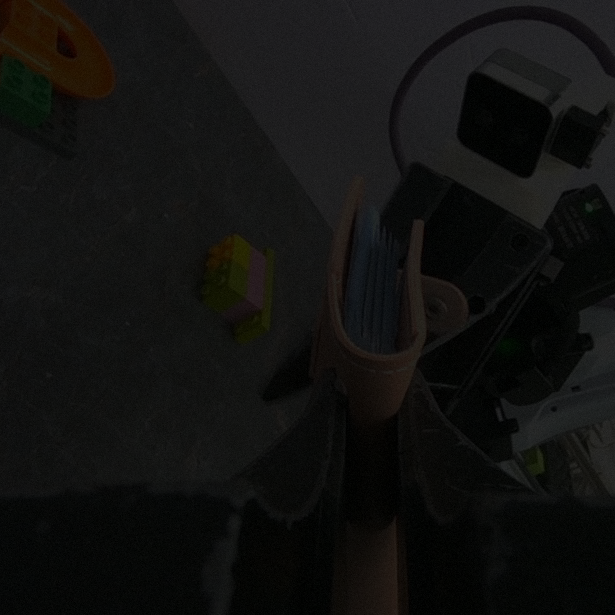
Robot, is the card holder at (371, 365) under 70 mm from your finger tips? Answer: yes
